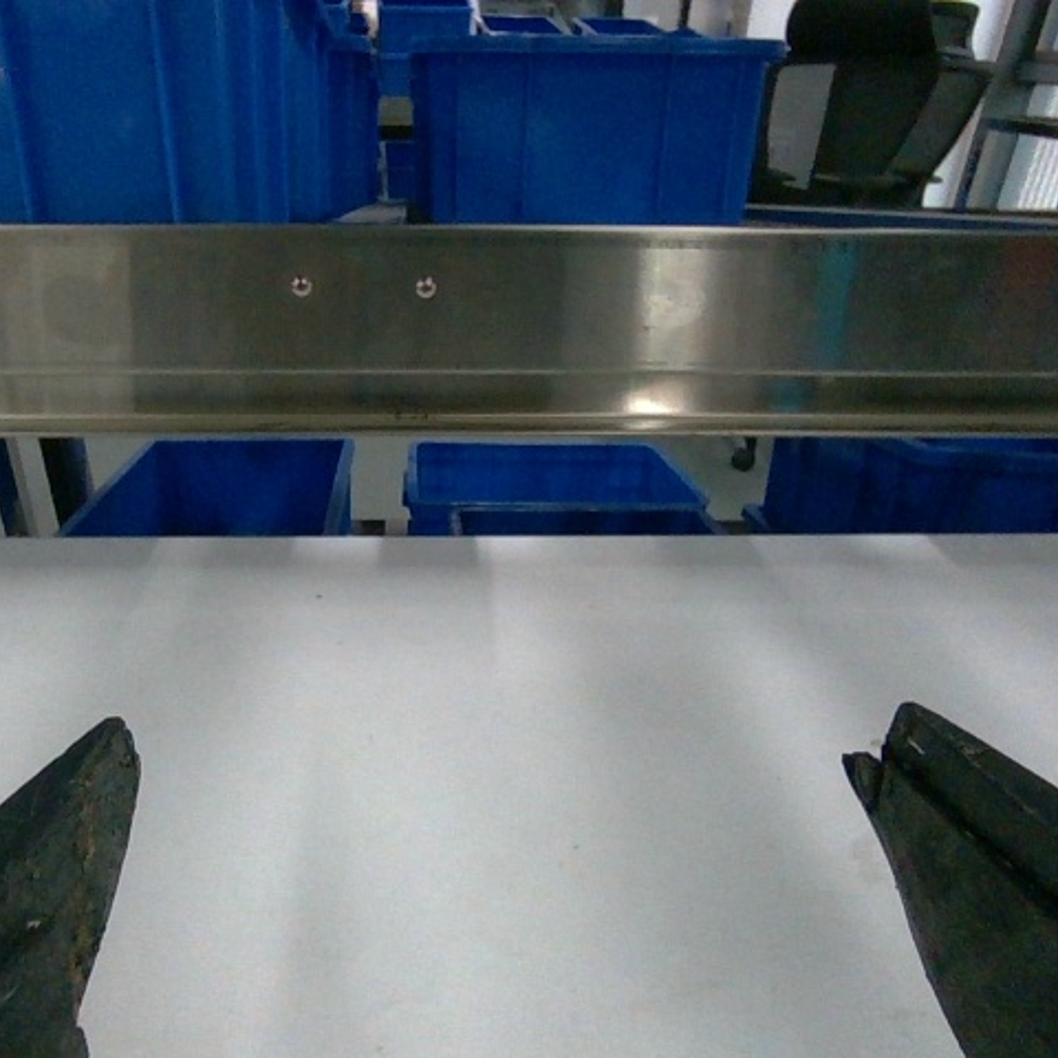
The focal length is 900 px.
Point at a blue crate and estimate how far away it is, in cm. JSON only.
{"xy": [541, 131], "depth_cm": 84.5}
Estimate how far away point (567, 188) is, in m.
0.868
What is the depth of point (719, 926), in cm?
30.2
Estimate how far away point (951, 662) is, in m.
0.432
